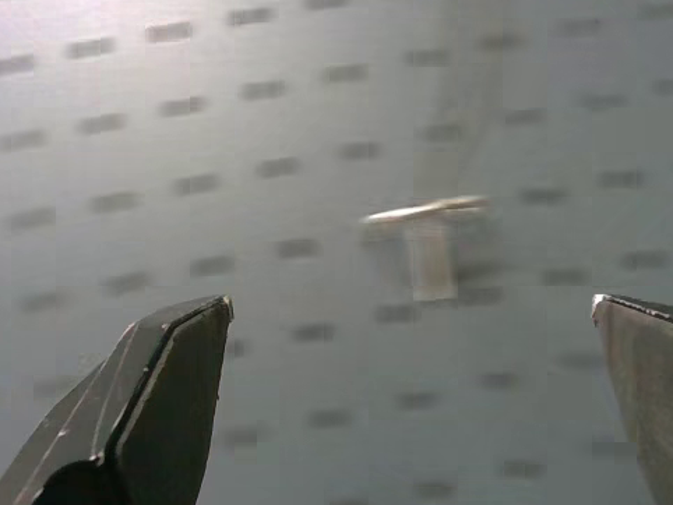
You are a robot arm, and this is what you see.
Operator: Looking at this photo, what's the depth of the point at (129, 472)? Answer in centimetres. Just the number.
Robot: 6.4
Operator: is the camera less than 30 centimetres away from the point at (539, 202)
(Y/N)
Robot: Y.
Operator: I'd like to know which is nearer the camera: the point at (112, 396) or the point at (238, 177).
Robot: point at (112, 396)
